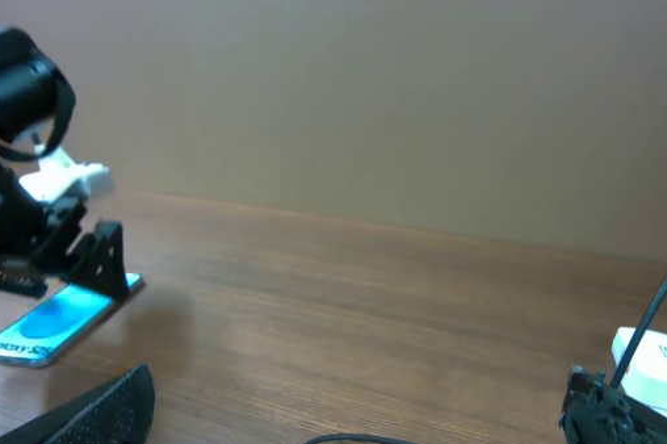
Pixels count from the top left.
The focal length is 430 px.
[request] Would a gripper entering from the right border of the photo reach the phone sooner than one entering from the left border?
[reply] No
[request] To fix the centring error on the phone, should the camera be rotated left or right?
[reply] Left
